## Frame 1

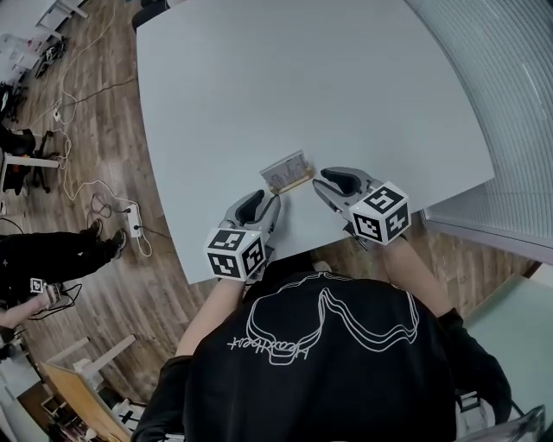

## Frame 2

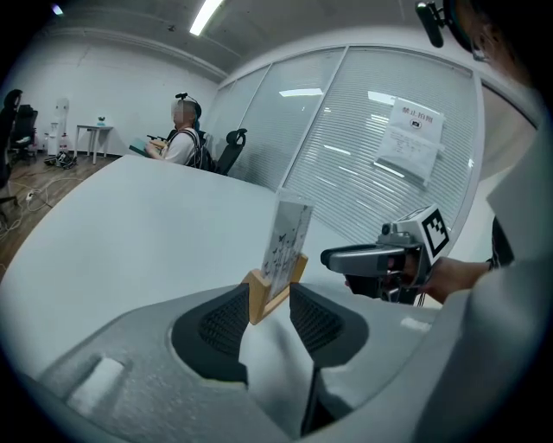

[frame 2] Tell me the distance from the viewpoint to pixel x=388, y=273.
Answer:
about 12.8 cm
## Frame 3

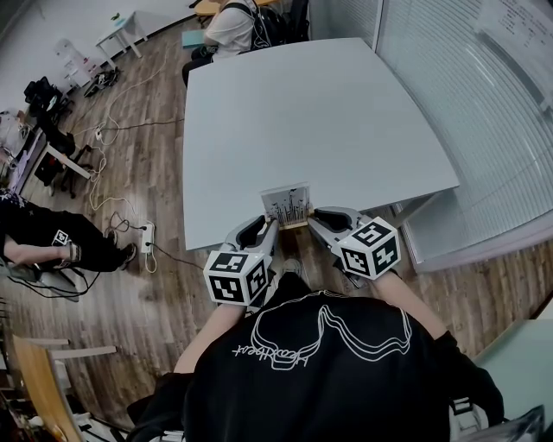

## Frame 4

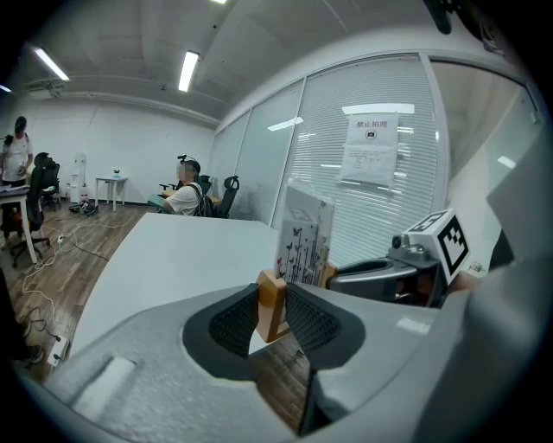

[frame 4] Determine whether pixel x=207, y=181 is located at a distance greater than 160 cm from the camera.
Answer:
yep
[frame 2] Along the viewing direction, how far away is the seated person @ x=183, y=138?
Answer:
about 75.5 cm
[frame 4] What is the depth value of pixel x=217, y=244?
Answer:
about 62.7 cm
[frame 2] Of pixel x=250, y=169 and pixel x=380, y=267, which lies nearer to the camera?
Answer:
pixel x=380, y=267
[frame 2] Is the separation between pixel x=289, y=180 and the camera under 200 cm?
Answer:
yep
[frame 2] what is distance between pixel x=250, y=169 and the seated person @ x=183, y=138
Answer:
about 73.2 cm
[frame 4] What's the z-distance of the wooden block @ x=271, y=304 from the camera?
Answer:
about 10.5 cm
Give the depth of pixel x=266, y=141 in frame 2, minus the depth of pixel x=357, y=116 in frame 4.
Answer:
52.8 cm
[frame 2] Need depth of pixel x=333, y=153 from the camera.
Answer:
about 78.6 cm
